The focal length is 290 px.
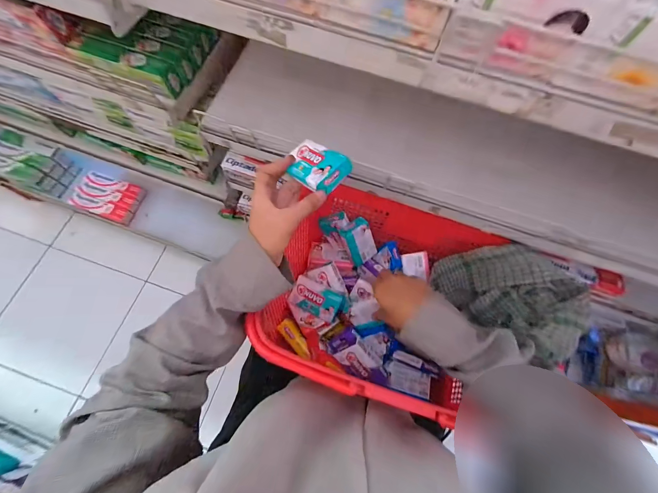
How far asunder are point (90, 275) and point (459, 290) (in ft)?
4.629

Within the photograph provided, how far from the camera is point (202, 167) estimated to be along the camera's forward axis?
0.594 m

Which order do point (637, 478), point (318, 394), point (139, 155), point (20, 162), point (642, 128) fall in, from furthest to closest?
point (20, 162)
point (139, 155)
point (318, 394)
point (642, 128)
point (637, 478)

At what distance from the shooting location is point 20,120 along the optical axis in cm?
81.0

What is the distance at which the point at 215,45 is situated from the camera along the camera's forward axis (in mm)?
494

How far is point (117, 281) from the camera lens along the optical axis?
1.285 meters

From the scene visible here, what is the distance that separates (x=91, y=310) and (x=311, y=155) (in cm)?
138.4

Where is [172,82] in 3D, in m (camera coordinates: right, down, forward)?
(-0.236, -0.247, 0.434)

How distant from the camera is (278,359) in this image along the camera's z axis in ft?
1.064

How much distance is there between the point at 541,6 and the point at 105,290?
157.8 cm

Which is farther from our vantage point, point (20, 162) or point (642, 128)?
point (20, 162)

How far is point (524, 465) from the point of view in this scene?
26.3 cm

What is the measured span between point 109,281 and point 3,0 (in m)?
1.135

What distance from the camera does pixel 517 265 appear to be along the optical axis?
0.437m

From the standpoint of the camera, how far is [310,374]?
32.4cm

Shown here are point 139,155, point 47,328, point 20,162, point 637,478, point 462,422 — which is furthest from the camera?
point 47,328

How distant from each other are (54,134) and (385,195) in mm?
991

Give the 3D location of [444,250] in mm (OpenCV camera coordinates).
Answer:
(207, 6, 515)

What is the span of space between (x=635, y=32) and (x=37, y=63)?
765 mm

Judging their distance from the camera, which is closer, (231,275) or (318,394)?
(231,275)

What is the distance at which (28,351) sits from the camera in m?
1.076

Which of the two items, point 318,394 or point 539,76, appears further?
point 318,394

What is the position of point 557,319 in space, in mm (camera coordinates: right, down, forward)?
(299, 95, 376)
